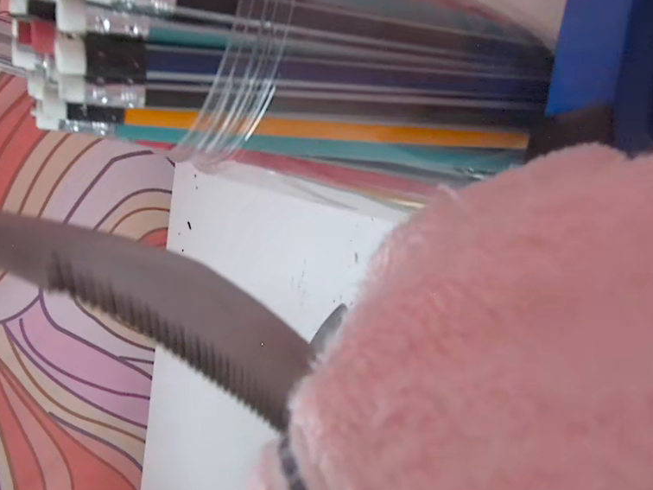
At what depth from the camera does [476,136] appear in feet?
0.646

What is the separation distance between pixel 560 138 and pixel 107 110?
0.129m

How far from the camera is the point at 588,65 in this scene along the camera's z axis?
0.594 feet

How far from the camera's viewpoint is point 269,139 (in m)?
0.170

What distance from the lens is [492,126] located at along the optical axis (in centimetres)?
19.8

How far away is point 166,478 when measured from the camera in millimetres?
531

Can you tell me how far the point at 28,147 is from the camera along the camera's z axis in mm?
615

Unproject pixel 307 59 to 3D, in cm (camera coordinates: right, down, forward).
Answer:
(-0.5, -4.5, 15.9)

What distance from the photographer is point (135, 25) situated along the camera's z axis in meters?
0.138

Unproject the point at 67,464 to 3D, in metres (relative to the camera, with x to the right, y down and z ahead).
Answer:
(-0.285, 0.226, 0.617)

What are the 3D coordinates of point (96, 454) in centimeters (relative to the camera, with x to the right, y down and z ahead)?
(-26.0, 22.1, 63.3)

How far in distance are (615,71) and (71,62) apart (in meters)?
0.147

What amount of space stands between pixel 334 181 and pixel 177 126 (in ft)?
0.206

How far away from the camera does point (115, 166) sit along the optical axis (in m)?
0.664

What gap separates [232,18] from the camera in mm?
144
